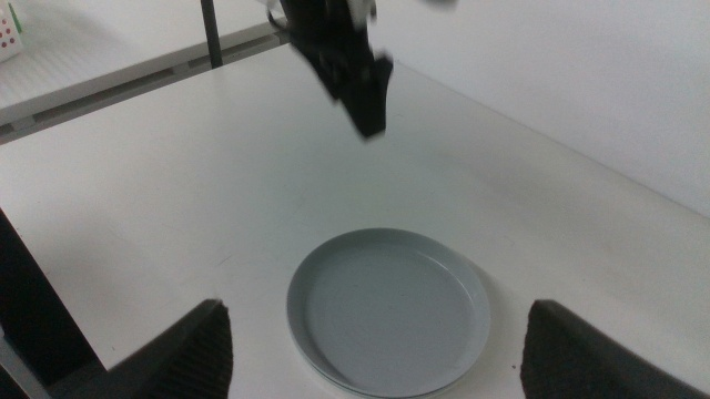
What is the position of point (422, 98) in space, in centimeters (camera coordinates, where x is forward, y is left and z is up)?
(76.0, -11.3, 15.8)

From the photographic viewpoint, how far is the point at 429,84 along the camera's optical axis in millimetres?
790

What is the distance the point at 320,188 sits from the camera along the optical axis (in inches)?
23.54

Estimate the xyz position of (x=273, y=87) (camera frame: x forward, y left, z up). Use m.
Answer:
(0.773, 0.114, 0.178)

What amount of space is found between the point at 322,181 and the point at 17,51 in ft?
2.026

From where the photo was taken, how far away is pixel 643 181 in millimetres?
622

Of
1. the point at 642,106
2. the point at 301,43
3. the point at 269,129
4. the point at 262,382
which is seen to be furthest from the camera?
the point at 269,129

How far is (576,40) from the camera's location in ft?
2.008

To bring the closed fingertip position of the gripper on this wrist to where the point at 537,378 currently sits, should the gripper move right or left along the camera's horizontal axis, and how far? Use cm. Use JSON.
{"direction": "right", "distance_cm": 3.5}

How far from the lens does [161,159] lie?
63.3 cm

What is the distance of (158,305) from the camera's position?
46.7cm

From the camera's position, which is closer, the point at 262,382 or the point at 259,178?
the point at 262,382

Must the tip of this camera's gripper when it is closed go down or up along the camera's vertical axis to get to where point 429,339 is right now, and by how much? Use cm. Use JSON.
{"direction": "down", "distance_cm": 9.0}

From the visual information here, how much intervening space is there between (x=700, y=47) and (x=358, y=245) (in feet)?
1.335

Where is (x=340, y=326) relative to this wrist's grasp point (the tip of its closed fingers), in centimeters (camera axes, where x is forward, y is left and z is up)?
(33.3, 1.4, -8.0)

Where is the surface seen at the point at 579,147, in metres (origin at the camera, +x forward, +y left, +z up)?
(0.670, -0.309, 0.072)

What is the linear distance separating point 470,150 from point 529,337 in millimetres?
569

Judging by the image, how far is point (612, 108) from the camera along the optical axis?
0.613 metres

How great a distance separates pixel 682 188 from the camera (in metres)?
0.591

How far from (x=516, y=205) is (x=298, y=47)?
337 mm

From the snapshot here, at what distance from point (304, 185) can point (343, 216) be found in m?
0.070

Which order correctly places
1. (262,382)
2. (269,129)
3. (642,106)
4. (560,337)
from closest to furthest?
(560,337)
(262,382)
(642,106)
(269,129)

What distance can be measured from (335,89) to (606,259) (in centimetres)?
35.2

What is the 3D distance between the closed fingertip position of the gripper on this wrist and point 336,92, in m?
0.268

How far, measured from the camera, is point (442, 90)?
0.778 m

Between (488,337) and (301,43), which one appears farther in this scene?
(488,337)
